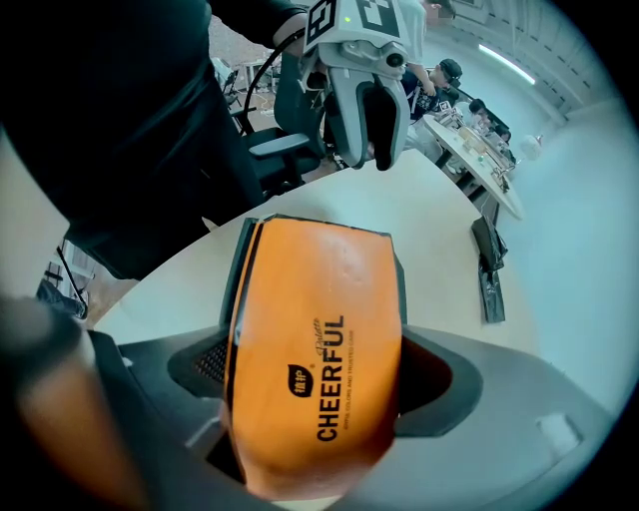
<question>Which is the more faraway one, the orange tissue pack seen at (314, 290) or pixel (331, 155)?</question>
<answer>pixel (331, 155)</answer>
<question>is pixel (371, 238) more distant from the lens than pixel (406, 262)
(Y/N)</question>
<answer>N</answer>
<question>For this image, determine the depth of pixel (248, 338). Give it in mm.</question>
<answer>76</answer>
<question>410 millimetres — is pixel (445, 321) closer than that to the camera? (Y/N)</question>
<answer>Y</answer>
<question>Could you estimate how far pixel (452, 294) is from the camera, in mm?</question>
<answer>216</answer>
<question>What is the distance between the camera and pixel (450, 277), in mm?</question>
<answer>229</answer>
<question>Give the 3D distance separating pixel (371, 238) and pixel (450, 277). Give it in mm.</question>
<answer>249</answer>
<question>How far apart, point to point, are the orange tissue pack seen at (314, 290) and pixel (331, 155), in mm?</question>
<answer>1712</answer>
